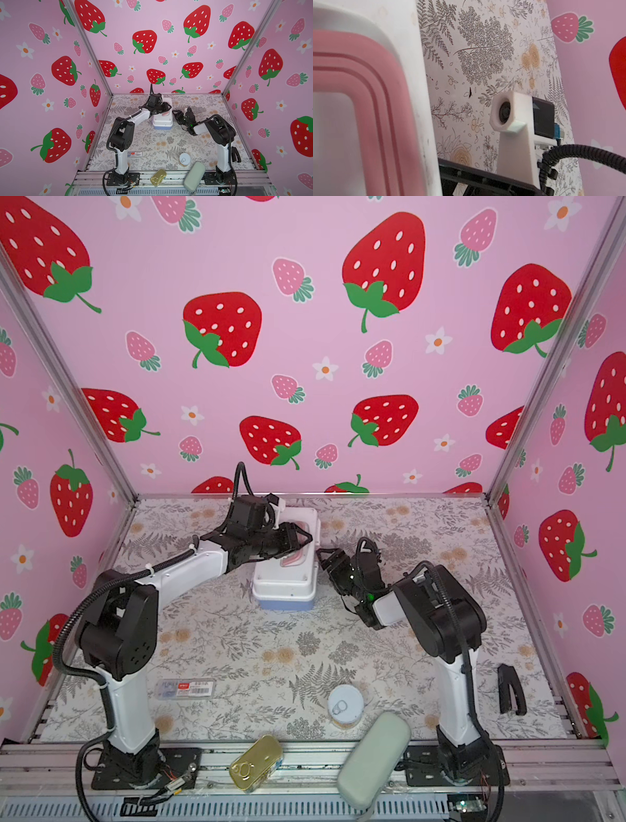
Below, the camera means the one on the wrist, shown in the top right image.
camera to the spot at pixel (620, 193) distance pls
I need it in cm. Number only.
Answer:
65.4
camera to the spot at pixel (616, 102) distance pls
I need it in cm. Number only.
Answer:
62.5
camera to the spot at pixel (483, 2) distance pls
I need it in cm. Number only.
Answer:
40.0
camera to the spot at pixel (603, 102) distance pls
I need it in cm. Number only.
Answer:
64.0
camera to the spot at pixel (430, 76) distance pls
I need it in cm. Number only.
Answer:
29.7
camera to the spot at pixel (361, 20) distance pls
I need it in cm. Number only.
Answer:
9.8
